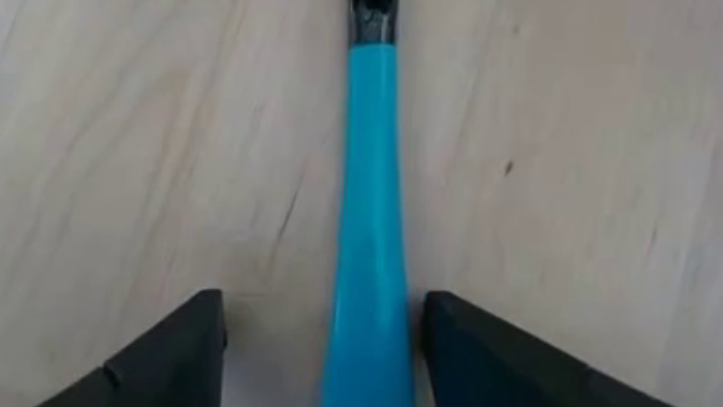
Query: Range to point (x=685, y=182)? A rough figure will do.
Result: 11 cm
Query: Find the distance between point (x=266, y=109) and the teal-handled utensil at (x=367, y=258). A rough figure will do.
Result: 3 cm
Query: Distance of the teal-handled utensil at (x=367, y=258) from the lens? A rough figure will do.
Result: 10 cm
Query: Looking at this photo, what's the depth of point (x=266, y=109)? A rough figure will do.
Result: 11 cm
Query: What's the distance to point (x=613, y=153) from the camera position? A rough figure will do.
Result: 11 cm
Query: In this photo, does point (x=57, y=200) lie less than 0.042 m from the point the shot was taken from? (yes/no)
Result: no
